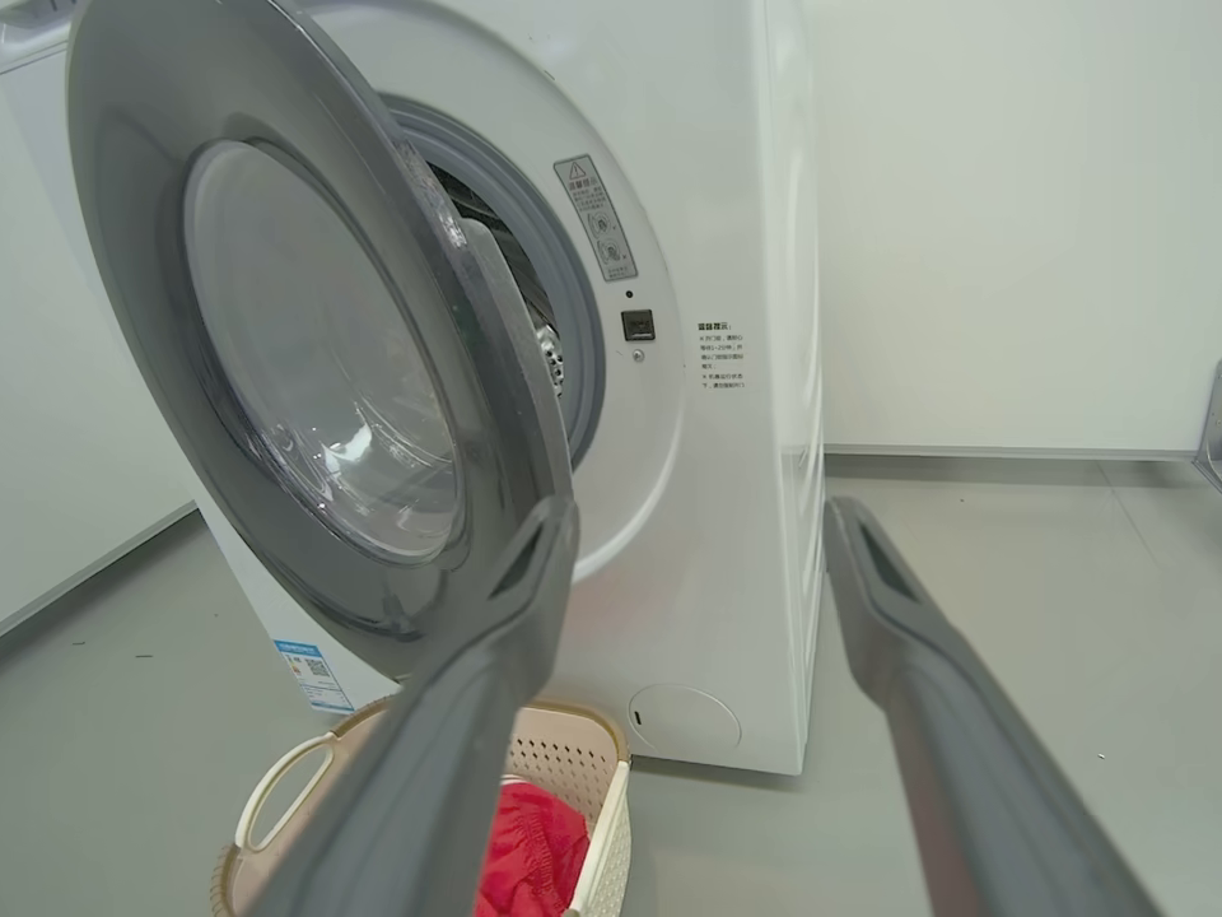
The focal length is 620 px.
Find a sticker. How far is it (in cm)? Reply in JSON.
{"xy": [582, 182], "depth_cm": 39.7}
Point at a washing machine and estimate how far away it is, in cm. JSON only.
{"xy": [447, 233], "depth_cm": 23.6}
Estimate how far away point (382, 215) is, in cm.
24.7
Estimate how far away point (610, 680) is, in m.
0.588
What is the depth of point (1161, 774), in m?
0.563
